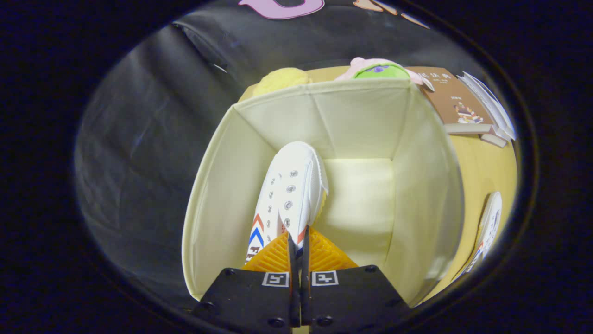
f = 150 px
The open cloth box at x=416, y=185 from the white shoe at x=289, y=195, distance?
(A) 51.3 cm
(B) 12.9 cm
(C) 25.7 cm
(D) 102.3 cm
B
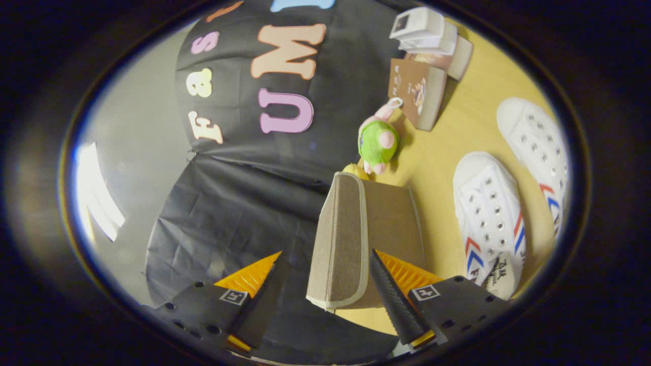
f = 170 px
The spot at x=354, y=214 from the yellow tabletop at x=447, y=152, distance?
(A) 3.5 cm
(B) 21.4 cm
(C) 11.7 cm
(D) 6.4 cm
B
